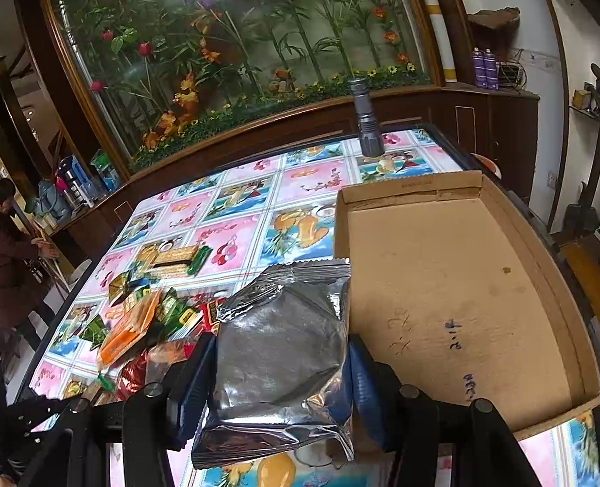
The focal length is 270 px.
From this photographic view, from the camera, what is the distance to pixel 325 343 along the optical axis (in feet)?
0.329

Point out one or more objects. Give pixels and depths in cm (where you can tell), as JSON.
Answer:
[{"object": "glass-fronted flower display", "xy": [239, 54]}, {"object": "worktop", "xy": [239, 212], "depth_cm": 45.8}]

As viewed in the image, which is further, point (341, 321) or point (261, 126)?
point (261, 126)

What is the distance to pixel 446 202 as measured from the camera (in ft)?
1.045

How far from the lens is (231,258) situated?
13.98 inches

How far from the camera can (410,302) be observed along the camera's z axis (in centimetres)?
22.3

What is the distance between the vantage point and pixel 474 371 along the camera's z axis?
0.155 meters

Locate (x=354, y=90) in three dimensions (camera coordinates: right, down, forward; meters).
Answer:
(0.102, -0.277, 0.421)

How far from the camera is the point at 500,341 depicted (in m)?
0.163

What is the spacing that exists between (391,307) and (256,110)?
4.187 feet

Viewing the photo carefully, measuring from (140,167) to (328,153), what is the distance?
128.3 cm

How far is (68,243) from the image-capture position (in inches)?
57.59

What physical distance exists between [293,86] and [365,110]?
2.976 ft

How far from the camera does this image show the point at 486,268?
222mm

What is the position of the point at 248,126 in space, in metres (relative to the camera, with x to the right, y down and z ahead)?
(-0.237, -0.571, 1.201)

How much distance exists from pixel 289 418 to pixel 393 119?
1.376m

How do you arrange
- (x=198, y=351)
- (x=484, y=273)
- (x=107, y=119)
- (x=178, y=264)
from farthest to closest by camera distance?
(x=107, y=119), (x=178, y=264), (x=484, y=273), (x=198, y=351)

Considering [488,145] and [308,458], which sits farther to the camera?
[488,145]
